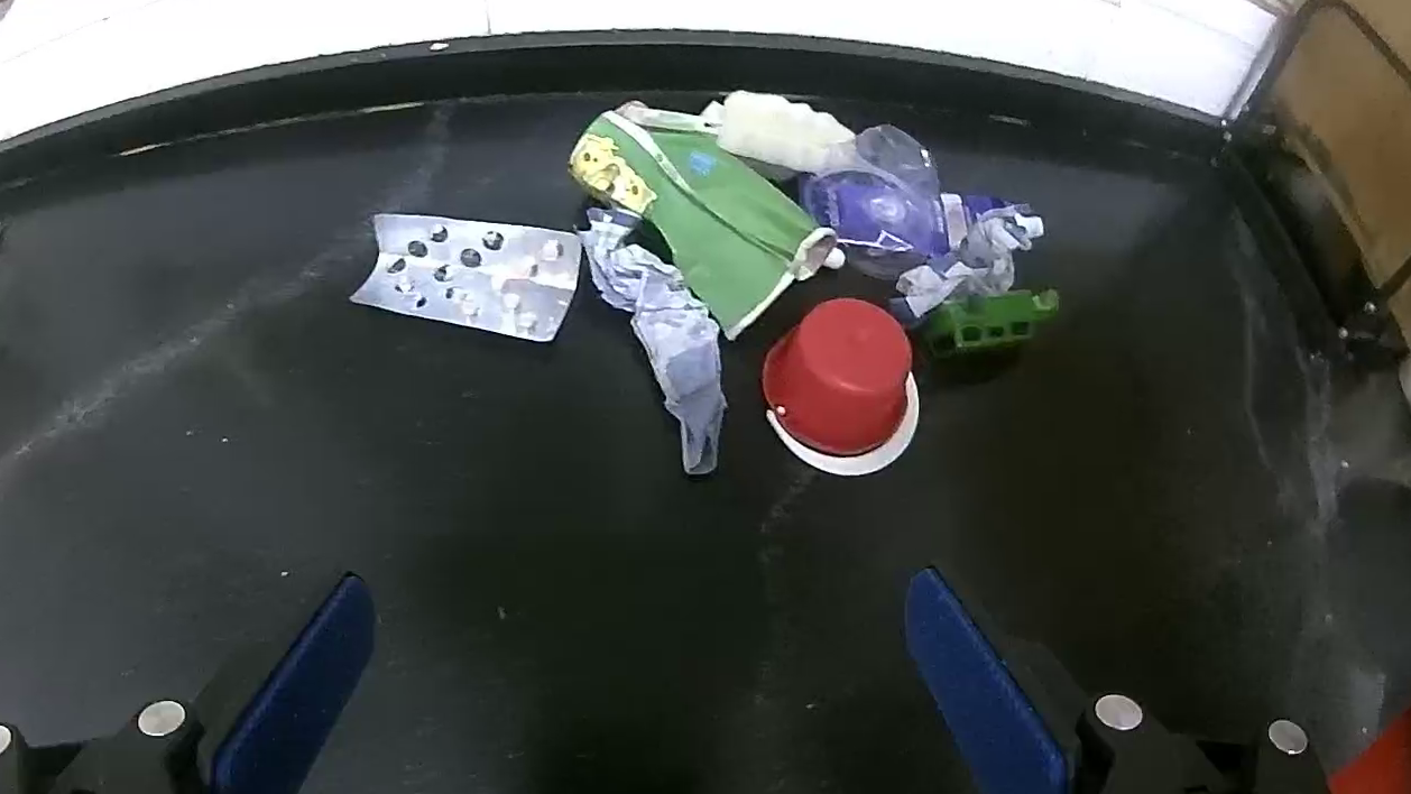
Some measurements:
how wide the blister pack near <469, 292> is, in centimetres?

It's about 5.4 cm across.

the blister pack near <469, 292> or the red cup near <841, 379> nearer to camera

The red cup.

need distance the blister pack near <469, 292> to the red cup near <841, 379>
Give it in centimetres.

Somewhere around 18.3 cm.

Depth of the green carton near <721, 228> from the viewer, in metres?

I'd estimate 0.317 m.

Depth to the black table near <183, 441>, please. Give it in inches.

Around 11.5 in.

